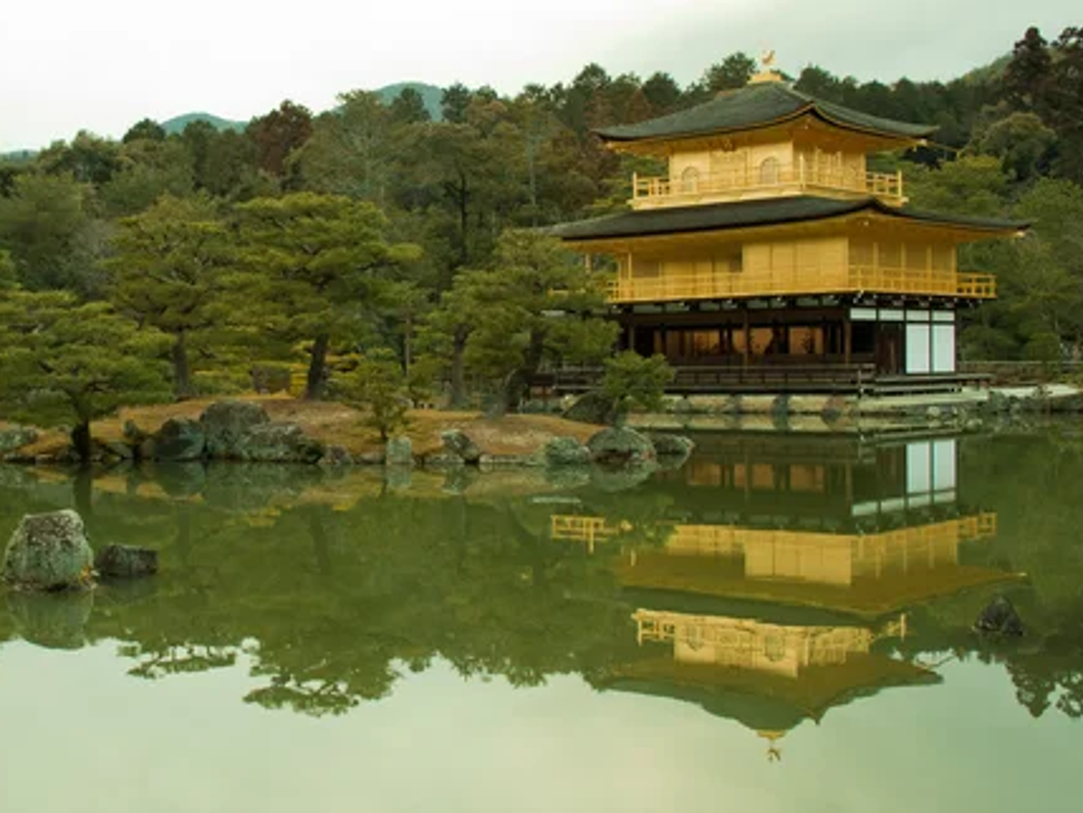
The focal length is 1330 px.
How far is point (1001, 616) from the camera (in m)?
8.398
